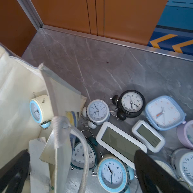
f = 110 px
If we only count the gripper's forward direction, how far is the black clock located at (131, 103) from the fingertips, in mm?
253 millimeters
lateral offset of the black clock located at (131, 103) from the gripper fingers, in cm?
Right 16.6 centimeters
